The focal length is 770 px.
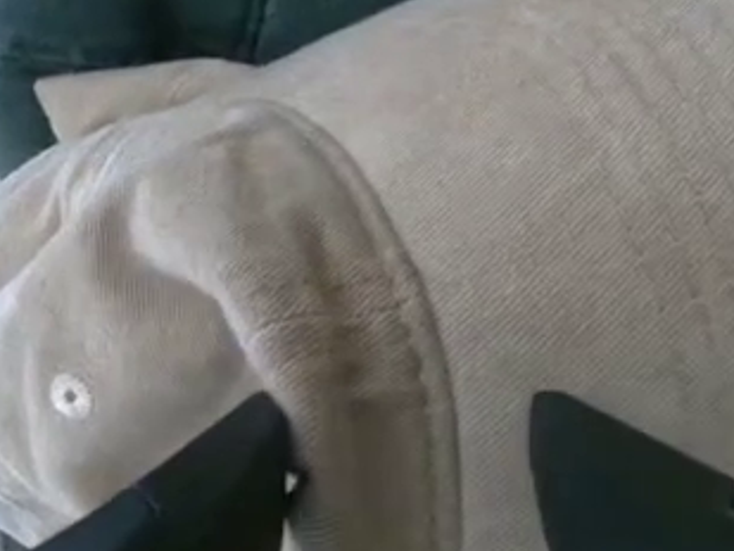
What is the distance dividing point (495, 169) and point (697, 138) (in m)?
0.031

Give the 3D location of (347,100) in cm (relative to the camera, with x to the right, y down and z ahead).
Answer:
(-0.3, -2.7, 11.8)

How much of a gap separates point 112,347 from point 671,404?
0.271 ft

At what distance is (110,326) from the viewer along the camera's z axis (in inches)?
4.50

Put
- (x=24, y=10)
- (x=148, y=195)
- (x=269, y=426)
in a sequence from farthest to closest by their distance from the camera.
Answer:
(x=24, y=10) → (x=148, y=195) → (x=269, y=426)

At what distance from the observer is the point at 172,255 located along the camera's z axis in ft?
0.359

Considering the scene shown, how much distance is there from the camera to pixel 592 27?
12.1 centimetres

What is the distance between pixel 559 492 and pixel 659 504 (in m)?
0.023

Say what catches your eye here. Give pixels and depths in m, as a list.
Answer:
- beige hat [578, 219]: 0.109 m

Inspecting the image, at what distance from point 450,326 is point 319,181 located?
0.027 metres

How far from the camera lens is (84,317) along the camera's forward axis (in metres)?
0.116

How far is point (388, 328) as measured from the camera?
0.103 meters

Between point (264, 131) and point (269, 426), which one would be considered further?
point (264, 131)

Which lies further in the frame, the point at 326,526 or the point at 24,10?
the point at 24,10

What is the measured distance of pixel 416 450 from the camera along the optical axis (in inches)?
4.06

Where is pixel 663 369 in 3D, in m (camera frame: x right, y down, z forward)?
(0.042, 0.014, 0.111)

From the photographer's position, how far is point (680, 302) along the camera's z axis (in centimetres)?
11.1

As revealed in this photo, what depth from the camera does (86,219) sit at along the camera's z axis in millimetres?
118
